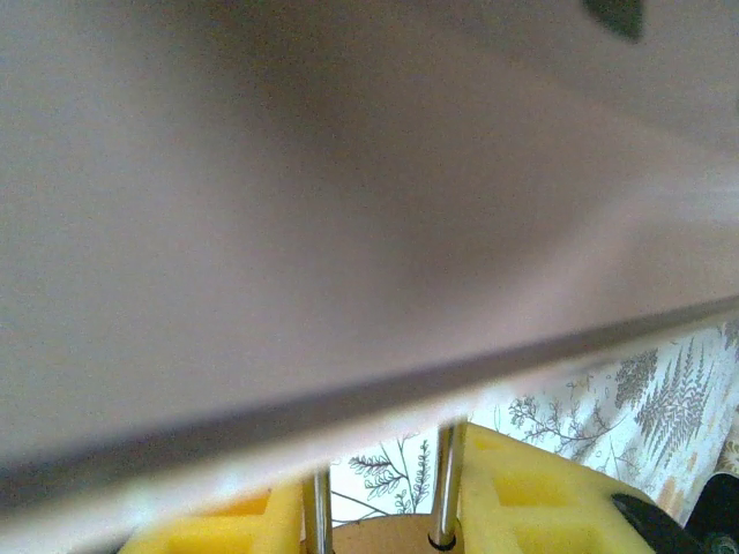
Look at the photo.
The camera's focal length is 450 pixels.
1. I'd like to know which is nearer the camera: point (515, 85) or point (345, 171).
point (345, 171)
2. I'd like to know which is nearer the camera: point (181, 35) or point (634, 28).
point (181, 35)
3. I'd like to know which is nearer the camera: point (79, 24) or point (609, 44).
point (79, 24)
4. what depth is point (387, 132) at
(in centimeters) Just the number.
12.3
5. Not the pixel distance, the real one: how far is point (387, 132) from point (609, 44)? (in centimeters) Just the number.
12.4
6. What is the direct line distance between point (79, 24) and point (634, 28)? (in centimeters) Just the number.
21.0
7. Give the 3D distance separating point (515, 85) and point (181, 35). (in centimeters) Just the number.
10.8
